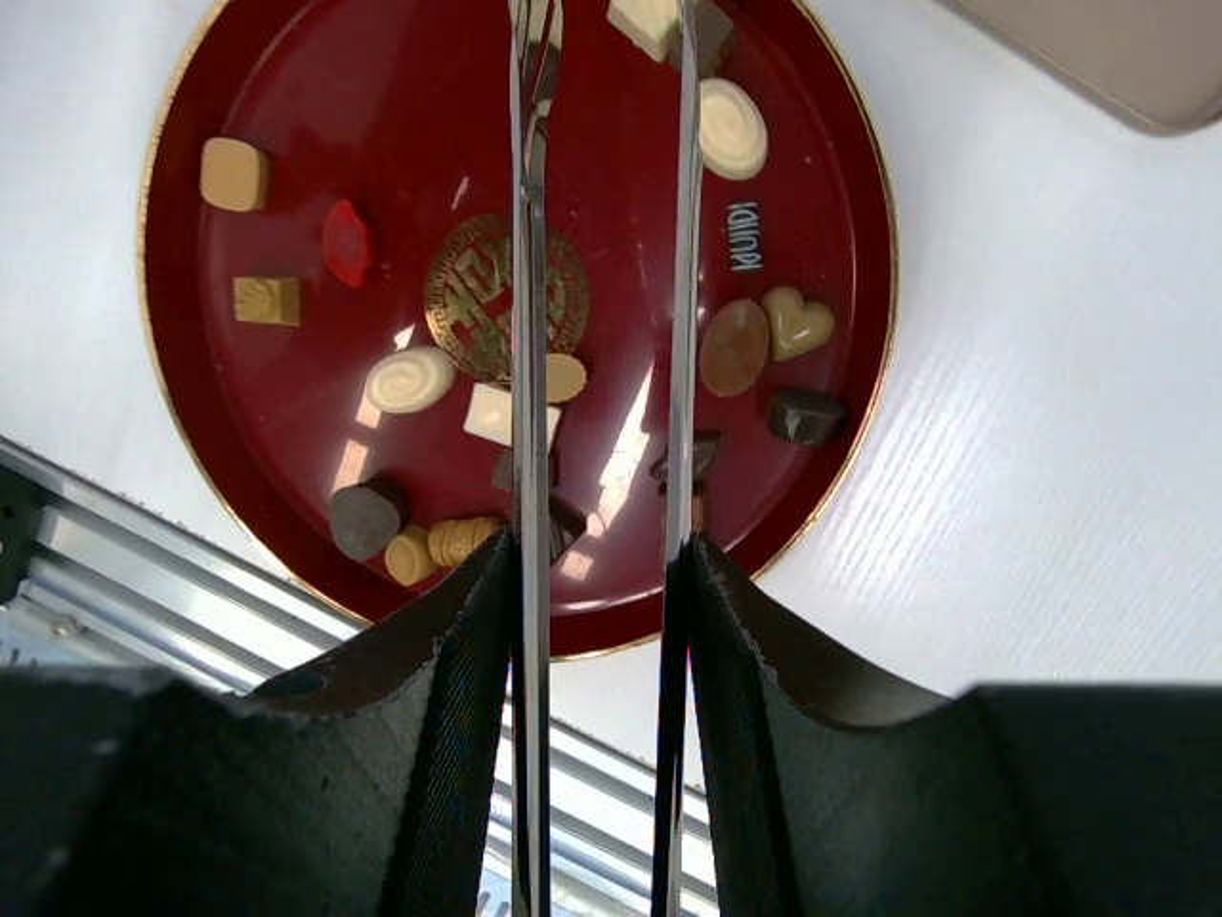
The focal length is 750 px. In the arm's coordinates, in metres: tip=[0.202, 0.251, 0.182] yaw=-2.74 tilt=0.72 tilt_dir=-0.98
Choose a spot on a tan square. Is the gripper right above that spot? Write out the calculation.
Tan square: pixel (264, 300)
Going straight down, the gripper lands at: (674, 434)
Offset right in the picture ≈ -0.169 m
Offset up in the picture ≈ 0.054 m
Picture right, in the arm's axes = (cos(yaw), sin(yaw)) = (cos(-2.74), sin(-2.74)) = (-0.920, -0.391)
Picture up, in the arm's axes = (-sin(yaw), cos(yaw)) = (0.391, -0.920)
Move = offset right × picture right + offset up × picture up = -0.169 × (-0.920, -0.391) + 0.054 × (0.391, -0.920) = (0.177, 0.016) m
Target = tip + move = (0.202, 0.251) + (0.177, 0.016) = (0.379, 0.267) m
Length of the move = √(0.177² + 0.016²) = 0.178 m
Lined up (within 0.02 m)? 0.178 ≥ 0.02, so no
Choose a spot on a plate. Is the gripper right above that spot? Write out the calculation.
Plate: pixel (371, 100)
Going straight down, the gripper lands at: (674, 434)
Offset right in the picture ≈ -0.123 m
Offset up in the picture ≈ 0.134 m
Picture right, in the arm's axes = (cos(yaw), sin(yaw)) = (cos(-2.74), sin(-2.74)) = (-0.920, -0.391)
Picture up, in the arm's axes = (-sin(yaw), cos(yaw)) = (0.391, -0.920)
Move = offset right × picture right + offset up × picture up = -0.123 × (-0.920, -0.391) + 0.134 × (0.391, -0.920) = (0.166, -0.075) m
Target = tip + move = (0.202, 0.251) + (0.166, -0.075) = (0.368, 0.176) m
Length of the move = √(0.166² + (-0.075)²) = 0.182 m
Lined up (within 0.02 m)? 0.182 ≥ 0.02, so no
